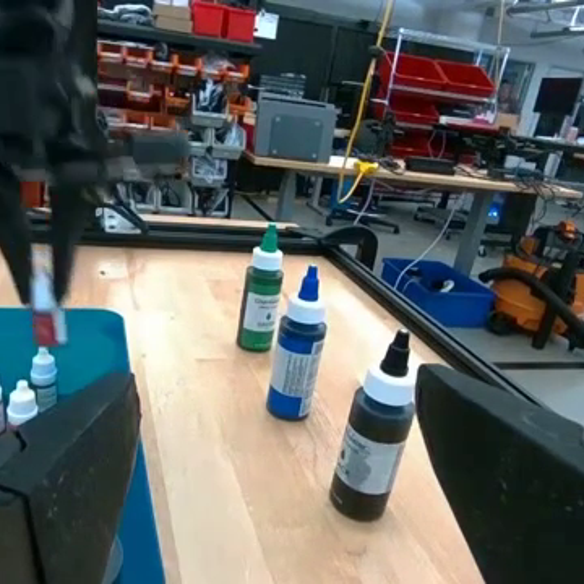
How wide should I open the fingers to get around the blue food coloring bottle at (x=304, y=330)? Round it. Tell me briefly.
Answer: Maybe 3 cm.
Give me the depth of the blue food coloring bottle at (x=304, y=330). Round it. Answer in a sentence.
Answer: It's 38 cm away.
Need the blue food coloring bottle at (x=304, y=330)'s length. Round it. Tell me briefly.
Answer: 12 cm or so.
